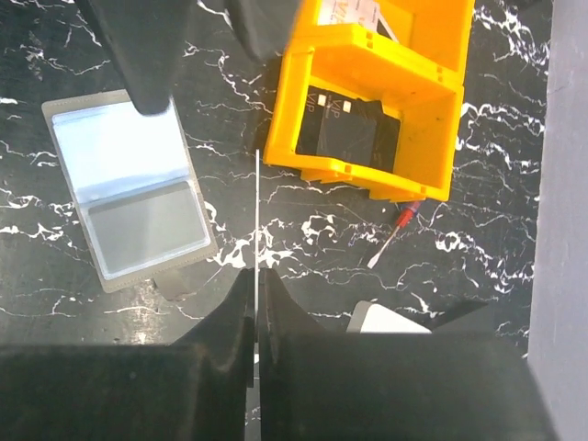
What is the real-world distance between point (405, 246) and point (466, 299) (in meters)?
0.126

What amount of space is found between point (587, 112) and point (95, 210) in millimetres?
637

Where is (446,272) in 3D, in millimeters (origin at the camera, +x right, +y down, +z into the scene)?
(189, 65, 513)

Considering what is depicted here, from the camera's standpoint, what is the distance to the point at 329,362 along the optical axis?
0.106ft

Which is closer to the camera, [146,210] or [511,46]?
[146,210]

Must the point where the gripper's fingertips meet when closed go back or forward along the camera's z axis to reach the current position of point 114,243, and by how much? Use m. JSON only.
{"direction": "forward", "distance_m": 0.165}

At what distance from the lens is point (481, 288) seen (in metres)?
0.545

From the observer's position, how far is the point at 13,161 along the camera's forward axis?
289 mm

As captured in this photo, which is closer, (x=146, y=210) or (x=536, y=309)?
(x=146, y=210)

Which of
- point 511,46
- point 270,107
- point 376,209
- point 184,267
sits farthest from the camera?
point 511,46

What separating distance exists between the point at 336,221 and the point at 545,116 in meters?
0.407

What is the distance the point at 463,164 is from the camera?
20.88 inches

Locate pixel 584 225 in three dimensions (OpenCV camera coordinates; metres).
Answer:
(0.387, 0.007, 0.558)

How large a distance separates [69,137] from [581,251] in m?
0.624

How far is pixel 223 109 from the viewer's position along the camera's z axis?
37.3 centimetres

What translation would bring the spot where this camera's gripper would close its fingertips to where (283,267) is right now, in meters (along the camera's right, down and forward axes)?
(0.002, 0.027, 0.252)

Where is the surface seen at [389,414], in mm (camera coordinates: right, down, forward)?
(7, 14, 30)

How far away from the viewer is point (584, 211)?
560 millimetres

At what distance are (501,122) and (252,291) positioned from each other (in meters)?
0.564

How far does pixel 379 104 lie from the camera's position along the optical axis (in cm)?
45.4

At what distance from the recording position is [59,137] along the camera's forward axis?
0.289m

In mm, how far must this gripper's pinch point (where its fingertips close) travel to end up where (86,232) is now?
223

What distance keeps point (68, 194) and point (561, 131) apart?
646 mm

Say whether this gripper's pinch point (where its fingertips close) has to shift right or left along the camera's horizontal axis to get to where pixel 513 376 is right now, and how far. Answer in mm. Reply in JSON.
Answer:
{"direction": "right", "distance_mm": 31}

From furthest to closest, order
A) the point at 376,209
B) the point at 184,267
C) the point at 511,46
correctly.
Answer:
the point at 511,46
the point at 376,209
the point at 184,267

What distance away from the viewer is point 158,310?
1.117ft

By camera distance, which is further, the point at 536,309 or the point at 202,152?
the point at 536,309
